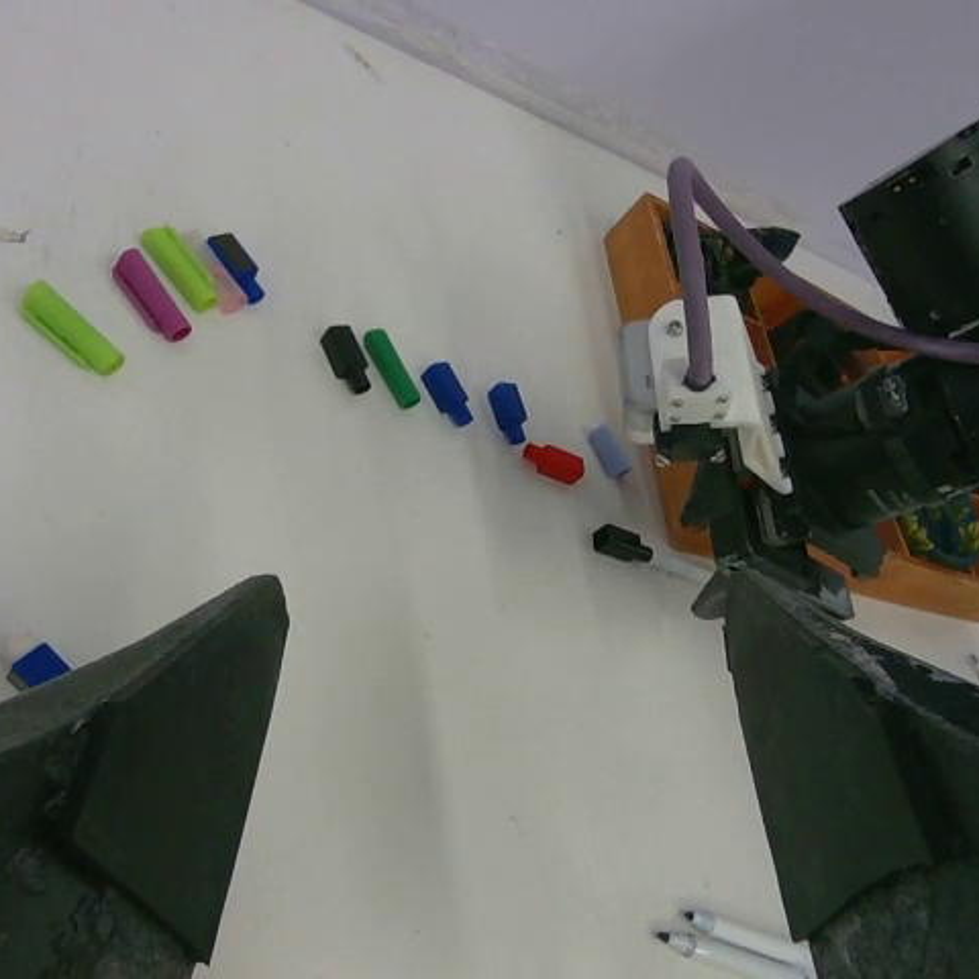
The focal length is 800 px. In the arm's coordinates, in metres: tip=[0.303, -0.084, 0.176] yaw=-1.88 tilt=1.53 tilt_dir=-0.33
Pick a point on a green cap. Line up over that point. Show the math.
Green cap: pixel (45, 311)
Where the gripper would land: (234, 803)
Error right in the picture ≈ -0.110 m
Error up in the picture ≈ 0.159 m
Picture right, in the arm's axes = (cos(yaw), sin(yaw)) = (cos(-1.88), sin(-1.88)) = (-0.304, -0.953)
Picture up, in the arm's axes = (-sin(yaw), cos(yaw)) = (0.953, -0.304)
Move = error right · picture right + error up · picture up = -0.110 · (-0.304, -0.953) + 0.159 · (0.953, -0.304) = (0.185, 0.056) m
Goal = tip + move = (0.303, -0.084) + (0.185, 0.056) = (0.488, -0.028) m
Distance to move = √(0.185² + 0.056²) = 0.193 m
Lined up already (within 0.02 m)? 0.193 ≥ 0.02, so no
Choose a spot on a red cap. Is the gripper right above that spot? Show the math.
Red cap: pixel (557, 464)
Where the gripper would land: (234, 803)
Error right in the picture ≈ 0.130 m
Error up in the picture ≈ 0.189 m
Picture right, in the arm's axes = (cos(yaw), sin(yaw)) = (cos(-1.88), sin(-1.88)) = (-0.304, -0.953)
Picture up, in the arm's axes = (-sin(yaw), cos(yaw)) = (0.953, -0.304)
Move = error right · picture right + error up · picture up = 0.130 · (-0.304, -0.953) + 0.189 · (0.953, -0.304) = (0.141, -0.181) m
Goal = tip + move = (0.303, -0.084) + (0.141, -0.181) = (0.444, -0.265) m
Distance to move = √(0.141² + (-0.181)²) = 0.229 m
Lined up (within 0.02 m)? 0.229 ≥ 0.02, so no
